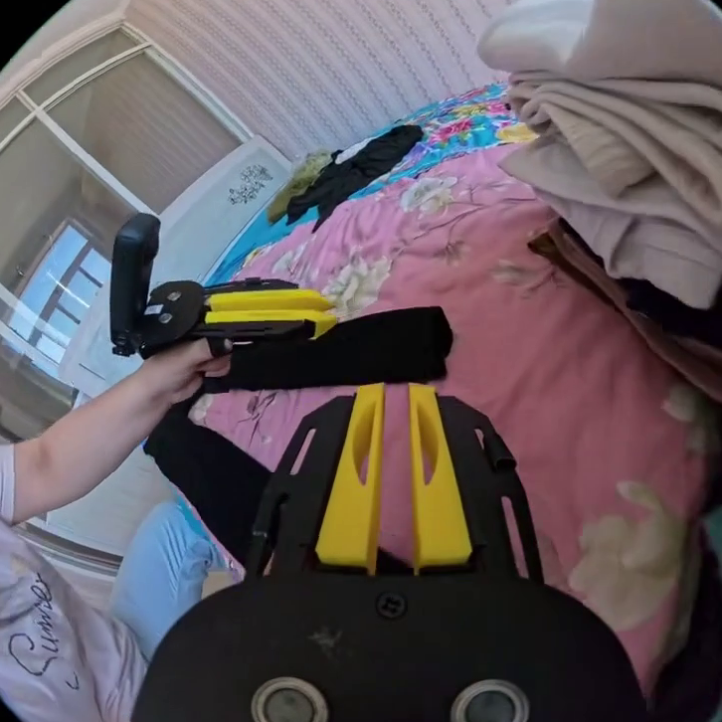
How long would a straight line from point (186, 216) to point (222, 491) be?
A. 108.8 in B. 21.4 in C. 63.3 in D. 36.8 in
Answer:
C
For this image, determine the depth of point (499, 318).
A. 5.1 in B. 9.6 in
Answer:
B
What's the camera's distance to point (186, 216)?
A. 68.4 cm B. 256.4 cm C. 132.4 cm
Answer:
C
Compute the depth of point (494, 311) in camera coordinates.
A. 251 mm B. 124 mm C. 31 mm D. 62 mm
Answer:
A
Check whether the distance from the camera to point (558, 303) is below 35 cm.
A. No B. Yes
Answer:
B
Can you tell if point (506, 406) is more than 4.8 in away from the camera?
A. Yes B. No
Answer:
A
